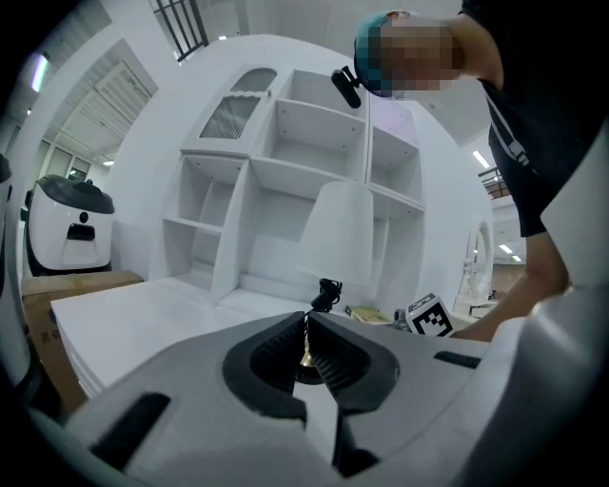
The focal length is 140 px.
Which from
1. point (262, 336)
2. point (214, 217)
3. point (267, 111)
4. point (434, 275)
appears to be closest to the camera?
point (262, 336)

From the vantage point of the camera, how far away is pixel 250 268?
0.637m

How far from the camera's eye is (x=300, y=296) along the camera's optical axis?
0.632 meters

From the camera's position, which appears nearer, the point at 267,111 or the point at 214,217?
the point at 267,111

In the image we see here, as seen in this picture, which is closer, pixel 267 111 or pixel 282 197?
pixel 267 111

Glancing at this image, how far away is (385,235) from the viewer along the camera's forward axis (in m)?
0.697

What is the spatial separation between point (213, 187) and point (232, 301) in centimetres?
54.6

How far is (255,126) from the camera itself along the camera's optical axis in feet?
1.327

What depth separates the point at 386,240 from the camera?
693 mm

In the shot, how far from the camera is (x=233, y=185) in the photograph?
24.86 inches

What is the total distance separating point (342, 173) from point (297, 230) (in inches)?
15.07

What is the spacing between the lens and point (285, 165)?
16.67 inches

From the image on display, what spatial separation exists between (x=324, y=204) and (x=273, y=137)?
57.2cm

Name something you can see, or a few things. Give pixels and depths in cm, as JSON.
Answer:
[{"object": "lamp", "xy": [343, 234], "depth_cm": 22.2}]

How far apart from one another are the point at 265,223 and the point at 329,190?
0.462 m

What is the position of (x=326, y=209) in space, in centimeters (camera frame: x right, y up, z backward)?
(3.7, 5.6, -24.0)

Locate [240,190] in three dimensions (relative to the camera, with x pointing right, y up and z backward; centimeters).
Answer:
(-20.3, 16.2, -41.6)

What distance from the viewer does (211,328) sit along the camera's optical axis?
28.9 centimetres
